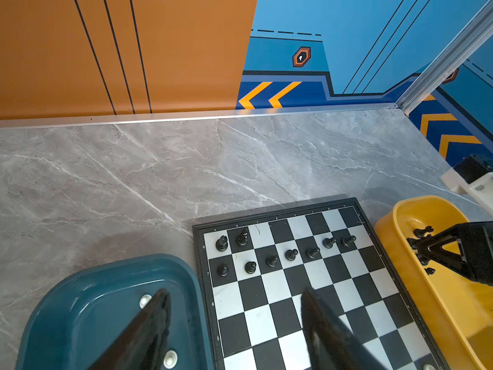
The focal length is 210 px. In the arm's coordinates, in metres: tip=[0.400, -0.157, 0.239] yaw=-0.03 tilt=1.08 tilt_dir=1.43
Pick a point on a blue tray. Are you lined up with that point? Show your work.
Blue tray: at (86, 310)
Going straight down, the gripper lands at: (206, 320)
Offset right in the image ≈ -0.142 m
Offset up in the image ≈ 0.013 m
Image right, in the arm's axes = (cos(yaw), sin(yaw)) = (cos(-0.03), sin(-0.03)) = (1.000, -0.030)
Image up, in the arm's axes = (-sin(yaw), cos(yaw)) = (0.030, 1.000)
Move = offset right × image right + offset up × image up = -0.142 × (1.000, -0.030) + 0.013 × (0.030, 1.000) = (-0.142, 0.017) m
Target = tip + move = (0.400, -0.157) + (-0.142, 0.017) = (0.258, -0.140) m
Distance to move = √((-0.142)² + 0.017²) = 0.143 m
Lined up (within 0.02 m)? 0.143 ≥ 0.02, so no
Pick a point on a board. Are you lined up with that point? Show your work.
Board: at (253, 303)
Going straight down, the gripper lands at: (206, 320)
Offset right in the image ≈ 0.064 m
Offset up in the image ≈ 0.020 m
Image right, in the arm's axes = (cos(yaw), sin(yaw)) = (cos(-0.03), sin(-0.03)) = (1.000, -0.030)
Image up, in the arm's axes = (-sin(yaw), cos(yaw)) = (0.030, 1.000)
Move = offset right × image right + offset up × image up = 0.064 × (1.000, -0.030) + 0.020 × (0.030, 1.000) = (0.065, 0.018) m
Target = tip + move = (0.400, -0.157) + (0.065, 0.018) = (0.465, -0.139) m
Distance to move = √(0.065² + 0.018²) = 0.067 m
Lined up (within 0.02 m)? 0.067 ≥ 0.02, so no
